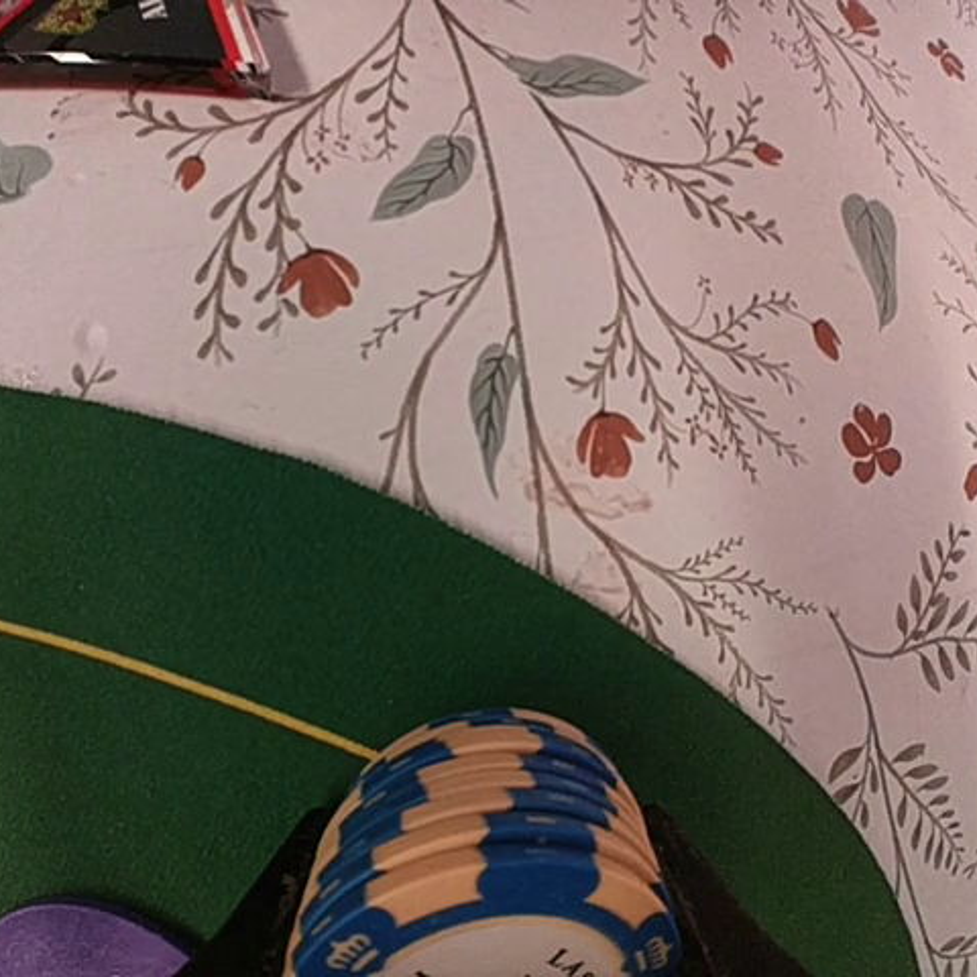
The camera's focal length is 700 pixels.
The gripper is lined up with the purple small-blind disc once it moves 0.068m left and 0.011m down.
